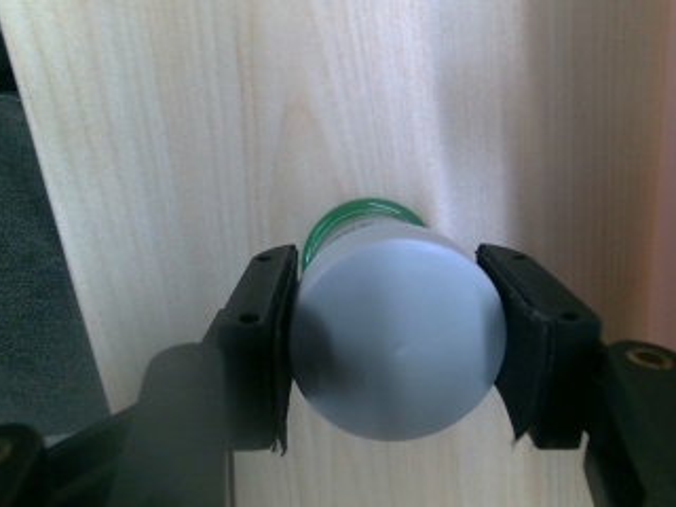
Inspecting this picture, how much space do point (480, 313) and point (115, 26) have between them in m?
0.114

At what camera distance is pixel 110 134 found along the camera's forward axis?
125 mm

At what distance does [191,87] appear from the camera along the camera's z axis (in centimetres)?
12.3

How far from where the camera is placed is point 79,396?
0.221m

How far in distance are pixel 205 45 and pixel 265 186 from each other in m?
0.040

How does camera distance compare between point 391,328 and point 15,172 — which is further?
point 15,172

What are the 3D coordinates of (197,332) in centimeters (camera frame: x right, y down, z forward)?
(-4.3, 2.4, 14.1)

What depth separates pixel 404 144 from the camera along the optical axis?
0.420 feet

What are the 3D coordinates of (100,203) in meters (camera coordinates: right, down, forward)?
(-0.067, -0.014, 0.130)

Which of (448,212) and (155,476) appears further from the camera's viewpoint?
(448,212)

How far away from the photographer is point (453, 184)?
131 millimetres

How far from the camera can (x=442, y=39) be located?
121 millimetres

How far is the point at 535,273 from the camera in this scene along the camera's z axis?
0.086 metres

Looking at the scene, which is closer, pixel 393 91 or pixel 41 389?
pixel 393 91

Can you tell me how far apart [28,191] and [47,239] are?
0.96 inches

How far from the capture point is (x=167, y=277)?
136 mm

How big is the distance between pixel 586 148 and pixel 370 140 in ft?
0.202
